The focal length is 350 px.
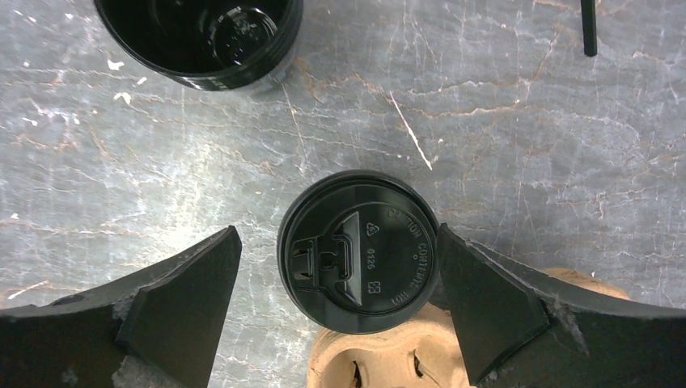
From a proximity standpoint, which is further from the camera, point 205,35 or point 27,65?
point 27,65

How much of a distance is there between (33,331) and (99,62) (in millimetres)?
280

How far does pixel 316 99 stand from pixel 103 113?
16.3 centimetres

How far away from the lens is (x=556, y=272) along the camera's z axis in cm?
24.3

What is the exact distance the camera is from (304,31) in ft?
0.869

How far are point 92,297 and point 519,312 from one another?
0.096m

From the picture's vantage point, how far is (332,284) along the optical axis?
0.179 meters

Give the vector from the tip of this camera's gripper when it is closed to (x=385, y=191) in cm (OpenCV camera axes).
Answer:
(2.4, -1.9, 2.8)

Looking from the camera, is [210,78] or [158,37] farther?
[158,37]

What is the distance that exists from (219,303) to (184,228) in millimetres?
173

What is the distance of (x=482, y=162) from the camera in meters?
0.280

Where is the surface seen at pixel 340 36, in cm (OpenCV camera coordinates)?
(-0.1, -12.1, 26.6)

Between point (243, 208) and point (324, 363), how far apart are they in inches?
5.17

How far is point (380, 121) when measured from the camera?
274 millimetres

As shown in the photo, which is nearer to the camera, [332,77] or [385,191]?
[385,191]

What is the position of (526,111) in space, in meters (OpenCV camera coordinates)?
(0.148, -0.067, 0.277)

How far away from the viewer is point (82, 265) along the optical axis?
0.276 m

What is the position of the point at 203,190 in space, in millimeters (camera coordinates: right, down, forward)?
(-108, -4, 274)

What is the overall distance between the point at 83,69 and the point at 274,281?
0.716ft

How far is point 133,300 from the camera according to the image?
0.075 m

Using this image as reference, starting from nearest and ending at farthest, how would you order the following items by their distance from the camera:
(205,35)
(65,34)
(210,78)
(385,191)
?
(210,78), (385,191), (205,35), (65,34)

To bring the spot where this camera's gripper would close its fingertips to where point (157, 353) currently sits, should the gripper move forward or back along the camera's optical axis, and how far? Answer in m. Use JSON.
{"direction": "back", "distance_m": 0.067}

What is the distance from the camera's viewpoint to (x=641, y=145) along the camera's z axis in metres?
0.284

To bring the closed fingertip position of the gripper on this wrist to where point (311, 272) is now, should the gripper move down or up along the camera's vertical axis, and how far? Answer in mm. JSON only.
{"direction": "down", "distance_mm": 22}

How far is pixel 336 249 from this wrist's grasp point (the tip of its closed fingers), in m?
0.030

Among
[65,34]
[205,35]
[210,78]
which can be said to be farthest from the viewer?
[65,34]

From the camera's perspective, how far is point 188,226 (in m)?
0.276
